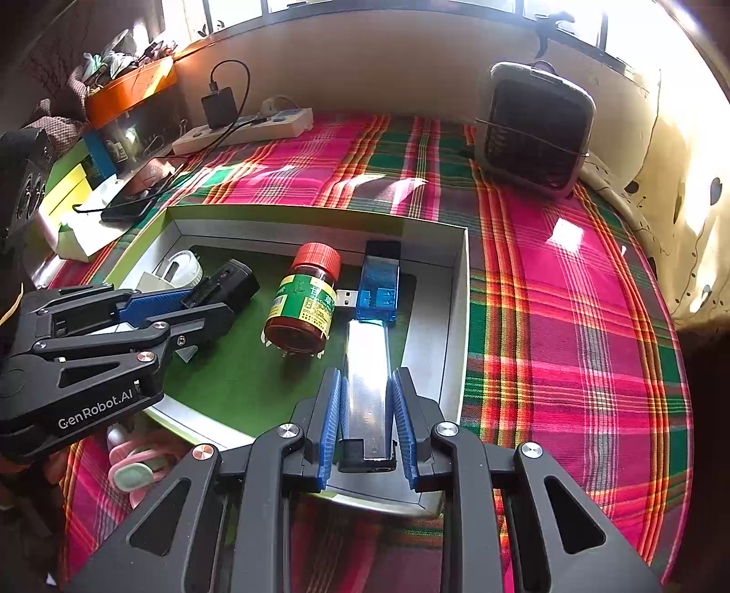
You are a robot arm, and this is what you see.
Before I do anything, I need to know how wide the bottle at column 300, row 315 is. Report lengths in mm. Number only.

30

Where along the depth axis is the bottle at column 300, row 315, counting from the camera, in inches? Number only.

5

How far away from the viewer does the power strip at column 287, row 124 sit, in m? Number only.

0.32

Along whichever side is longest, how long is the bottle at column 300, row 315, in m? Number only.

0.06

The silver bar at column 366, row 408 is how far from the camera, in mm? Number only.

111

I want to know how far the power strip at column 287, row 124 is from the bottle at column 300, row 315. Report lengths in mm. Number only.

331

